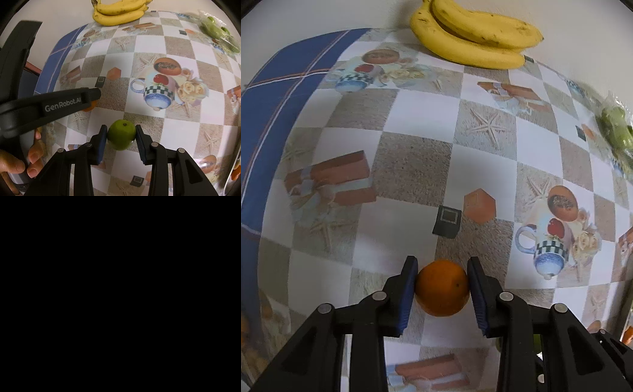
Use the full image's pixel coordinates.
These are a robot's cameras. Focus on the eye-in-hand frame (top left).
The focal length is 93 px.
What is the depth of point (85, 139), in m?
0.17
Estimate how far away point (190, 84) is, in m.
0.12
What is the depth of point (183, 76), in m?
0.13
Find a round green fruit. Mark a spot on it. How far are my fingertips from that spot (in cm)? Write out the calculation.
Where the fingertips would meet: at (120, 129), depth ≈ 12.9 cm
Round green fruit: at (120, 136), depth ≈ 9.7 cm
Ahead = object depth − fingertip depth = 9.7 − 12.9 = -3.2 cm
Right of the fingertips ≈ -0.1 cm
Down from the fingertips ≈ -0.1 cm
Total distance = √(ahead² + right² + down²) = √((-3.2)² + (-0.1)² + (-0.1)²) = 3.2 cm
